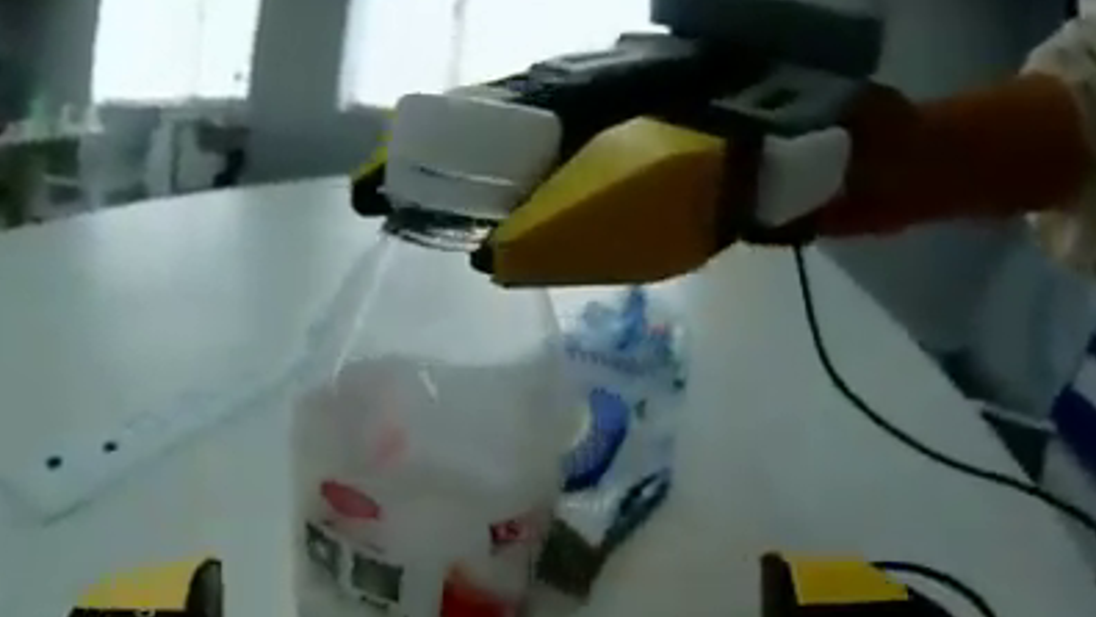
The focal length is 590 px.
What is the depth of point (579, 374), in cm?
39.5
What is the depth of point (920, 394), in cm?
47.5
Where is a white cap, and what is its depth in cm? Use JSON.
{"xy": [471, 150], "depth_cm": 9.6}
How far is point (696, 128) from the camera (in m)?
0.115
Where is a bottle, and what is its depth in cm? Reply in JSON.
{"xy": [435, 419], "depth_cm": 10.3}
